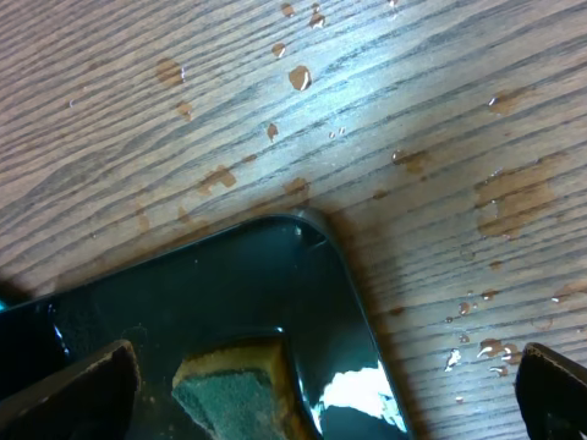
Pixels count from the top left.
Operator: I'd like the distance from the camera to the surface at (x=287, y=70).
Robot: Around 17.6 centimeters.
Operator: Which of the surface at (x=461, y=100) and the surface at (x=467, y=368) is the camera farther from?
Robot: The surface at (x=467, y=368).
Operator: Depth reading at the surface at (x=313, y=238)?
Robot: Around 19.2 centimeters.
